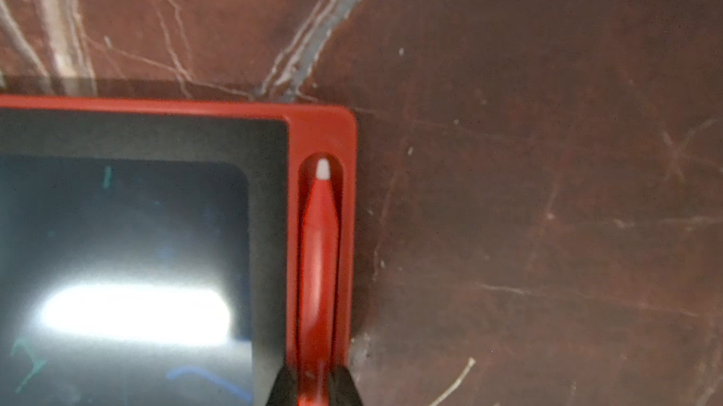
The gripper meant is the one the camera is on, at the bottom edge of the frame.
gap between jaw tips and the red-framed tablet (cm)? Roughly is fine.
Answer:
About 6 cm.
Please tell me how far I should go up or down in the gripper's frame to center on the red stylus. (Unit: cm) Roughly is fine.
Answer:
3 cm up.
